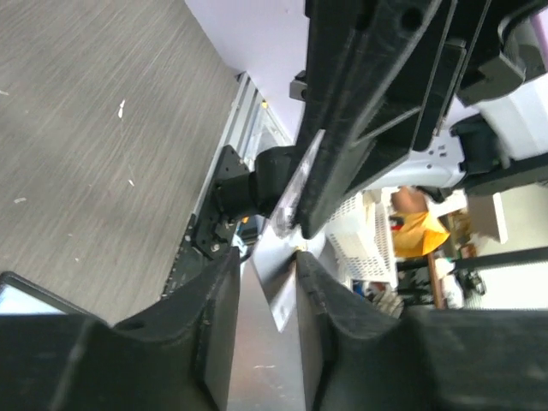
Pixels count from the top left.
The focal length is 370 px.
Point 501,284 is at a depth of 383.1 cm.
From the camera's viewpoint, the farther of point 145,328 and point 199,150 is point 199,150.
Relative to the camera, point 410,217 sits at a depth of 175.1 cm.
